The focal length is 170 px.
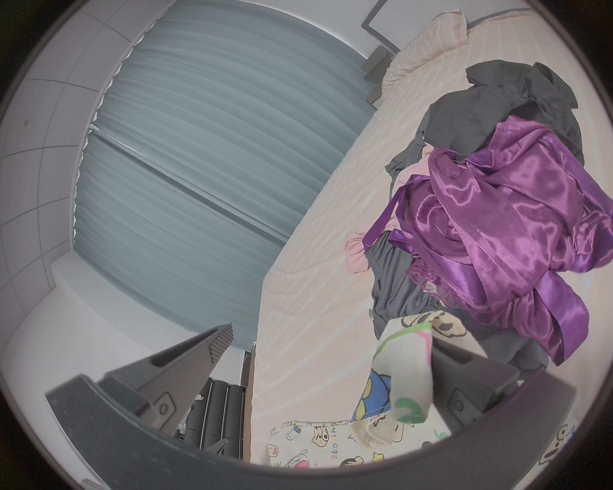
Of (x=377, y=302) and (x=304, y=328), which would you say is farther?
(x=304, y=328)

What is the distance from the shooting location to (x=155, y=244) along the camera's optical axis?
3.952ft

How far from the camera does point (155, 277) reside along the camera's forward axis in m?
1.308

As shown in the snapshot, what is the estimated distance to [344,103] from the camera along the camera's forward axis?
1.055 metres

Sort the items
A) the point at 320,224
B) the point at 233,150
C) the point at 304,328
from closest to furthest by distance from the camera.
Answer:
1. the point at 304,328
2. the point at 320,224
3. the point at 233,150

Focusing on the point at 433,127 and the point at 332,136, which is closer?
the point at 433,127

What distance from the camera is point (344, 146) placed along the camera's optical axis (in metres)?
1.174

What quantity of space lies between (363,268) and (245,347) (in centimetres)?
214.7

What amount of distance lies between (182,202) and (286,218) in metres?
0.880

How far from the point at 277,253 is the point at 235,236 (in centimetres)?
38.8

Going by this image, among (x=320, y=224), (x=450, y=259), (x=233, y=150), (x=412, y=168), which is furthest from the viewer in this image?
(x=233, y=150)

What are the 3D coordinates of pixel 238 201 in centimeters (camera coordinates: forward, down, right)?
(119.5, -33.3, -52.3)

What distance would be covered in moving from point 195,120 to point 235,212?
31.92 inches

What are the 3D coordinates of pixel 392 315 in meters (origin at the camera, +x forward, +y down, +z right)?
(0.177, 0.085, 0.104)

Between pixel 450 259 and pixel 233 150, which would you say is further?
pixel 233 150

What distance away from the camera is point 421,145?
0.981 feet

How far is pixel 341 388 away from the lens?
21.2cm

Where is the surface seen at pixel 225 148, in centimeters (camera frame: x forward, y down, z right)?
(104.7, -71.8, -59.8)

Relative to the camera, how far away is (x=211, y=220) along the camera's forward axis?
123.8 centimetres

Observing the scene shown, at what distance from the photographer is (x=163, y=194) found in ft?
3.535

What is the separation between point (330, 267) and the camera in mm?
440

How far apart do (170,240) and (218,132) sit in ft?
3.306

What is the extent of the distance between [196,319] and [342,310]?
1936mm
